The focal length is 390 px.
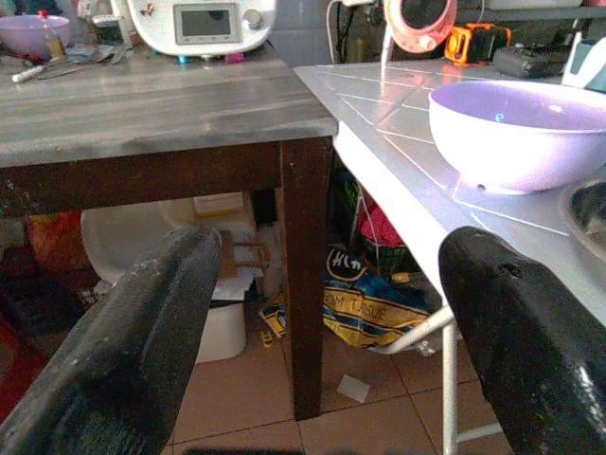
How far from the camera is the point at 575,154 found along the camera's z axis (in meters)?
0.24

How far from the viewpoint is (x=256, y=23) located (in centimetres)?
72.2

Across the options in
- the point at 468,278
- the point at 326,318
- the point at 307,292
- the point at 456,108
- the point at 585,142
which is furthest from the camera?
the point at 326,318

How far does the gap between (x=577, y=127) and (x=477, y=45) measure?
462mm

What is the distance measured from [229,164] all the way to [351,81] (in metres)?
0.28

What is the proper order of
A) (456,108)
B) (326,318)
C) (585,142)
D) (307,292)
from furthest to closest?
(326,318) > (307,292) > (456,108) > (585,142)

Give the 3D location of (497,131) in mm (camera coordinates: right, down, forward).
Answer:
(124, -61, 248)

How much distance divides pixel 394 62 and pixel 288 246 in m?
0.43

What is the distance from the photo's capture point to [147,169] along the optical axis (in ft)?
1.48

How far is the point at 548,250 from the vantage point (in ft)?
0.76

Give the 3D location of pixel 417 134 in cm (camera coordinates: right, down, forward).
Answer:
(12.0, -9.9, 41.5)

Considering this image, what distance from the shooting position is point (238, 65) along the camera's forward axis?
0.70 meters

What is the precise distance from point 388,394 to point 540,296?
928 millimetres

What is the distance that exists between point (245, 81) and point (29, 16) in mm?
526

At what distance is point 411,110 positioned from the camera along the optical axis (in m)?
0.48

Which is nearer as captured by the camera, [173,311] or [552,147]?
[173,311]

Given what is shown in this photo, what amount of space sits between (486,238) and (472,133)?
201 mm

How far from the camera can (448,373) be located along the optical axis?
0.68 meters

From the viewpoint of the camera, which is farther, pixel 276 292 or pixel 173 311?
pixel 276 292

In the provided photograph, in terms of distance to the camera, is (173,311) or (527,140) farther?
(527,140)

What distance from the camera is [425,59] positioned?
0.76m

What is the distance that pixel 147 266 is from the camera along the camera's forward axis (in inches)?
2.86

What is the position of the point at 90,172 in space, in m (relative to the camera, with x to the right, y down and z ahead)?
(-0.246, -0.062, 0.440)
